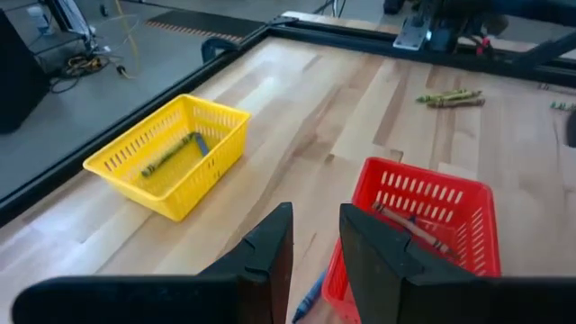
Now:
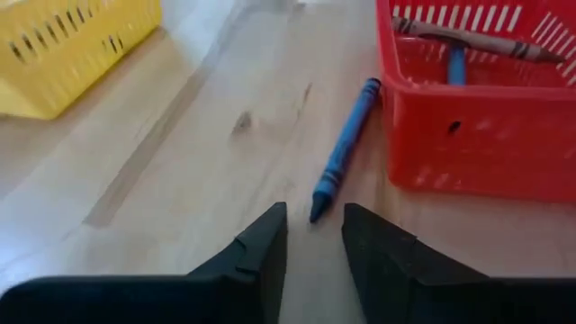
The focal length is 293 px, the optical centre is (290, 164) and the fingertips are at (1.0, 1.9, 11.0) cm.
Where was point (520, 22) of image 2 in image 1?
[452, 219]
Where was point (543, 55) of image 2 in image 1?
[449, 251]
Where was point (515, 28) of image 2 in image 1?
[449, 221]
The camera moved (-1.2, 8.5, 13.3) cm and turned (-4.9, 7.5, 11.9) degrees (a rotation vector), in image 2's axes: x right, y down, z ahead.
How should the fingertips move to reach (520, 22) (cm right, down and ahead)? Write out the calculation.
In image 1: (452, 219)
Lens distortion: small
Corrected for the turn = (452, 219) rotated by (4.9, -7.5, -11.9) degrees = (409, 163)
Shift in y = 163 - 22 = 141 px
Pixels from centre = 163 - 164 = -1 px
Depth = (focal length * move down - pixels from centre * move ahead) / shift = (293 * 8.5 - (-1) * 13.3) / 141 = (2490.5 - (-13.3)) / 141 = 2503.8 / 141 = 17.8 cm
Right of the camera ≈ 14.2 cm
Down from the camera ≈ -8.8 cm
From the fingertips = (right, down, depth) - fingertips = (14.2, -8.8, 17.8) - (1.0, 1.9, 11.0) = (13.2, -10.7, 6.8) cm
Between the fingers? no
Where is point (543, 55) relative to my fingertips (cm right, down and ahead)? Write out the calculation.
In image 1: (449, 251)
Lens distortion: small
Corrected for the turn = (449, 251) rotated by (4.9, -7.5, -11.9) degrees = (411, 192)
Shift in y = 192 - 55 = 137 px
Pixels from centre = 192 - 164 = 28 px
Depth = (focal length * move down - pixels from centre * move ahead) / shift = (293 * 8.5 - 28 * 13.3) / 137 = (2490.5 - 372.4) / 137 = 2118.1 / 137 = 15.5 cm
Right of the camera ≈ 13.6 cm
Down from the camera ≈ -5.9 cm
From the fingertips = (right, down, depth) - fingertips = (13.6, -5.9, 15.5) - (1.0, 1.9, 11.0) = (12.6, -7.8, 4.5) cm
Between the fingers? no
